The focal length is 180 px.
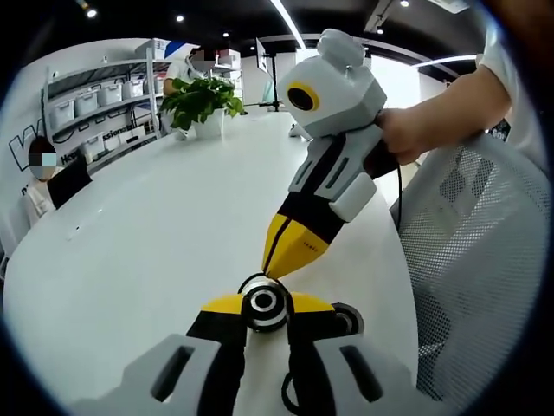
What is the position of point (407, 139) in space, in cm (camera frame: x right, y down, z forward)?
(11.8, -6.2, 12.0)

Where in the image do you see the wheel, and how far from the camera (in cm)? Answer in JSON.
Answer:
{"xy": [263, 308], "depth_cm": 12.2}

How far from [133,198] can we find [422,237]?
53.2 cm

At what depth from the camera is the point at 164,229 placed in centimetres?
23.1

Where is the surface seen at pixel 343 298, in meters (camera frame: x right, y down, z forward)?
(0.064, 0.080, 0.144)

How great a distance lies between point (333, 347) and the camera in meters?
0.05

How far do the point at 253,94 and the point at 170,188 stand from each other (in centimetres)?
559.8

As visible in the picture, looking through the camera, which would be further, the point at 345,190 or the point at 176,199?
the point at 176,199

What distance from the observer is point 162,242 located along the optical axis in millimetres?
210

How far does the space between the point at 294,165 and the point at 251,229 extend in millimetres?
221

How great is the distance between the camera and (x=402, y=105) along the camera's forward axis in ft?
12.40

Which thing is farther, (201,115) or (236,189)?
(201,115)

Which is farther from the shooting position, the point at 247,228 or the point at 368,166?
the point at 247,228

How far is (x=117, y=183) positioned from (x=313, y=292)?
1.968ft

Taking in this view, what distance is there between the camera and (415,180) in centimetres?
21.7

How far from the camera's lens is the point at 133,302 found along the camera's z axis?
0.435ft

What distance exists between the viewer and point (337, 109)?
10.9 centimetres

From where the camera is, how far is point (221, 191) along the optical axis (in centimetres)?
31.2
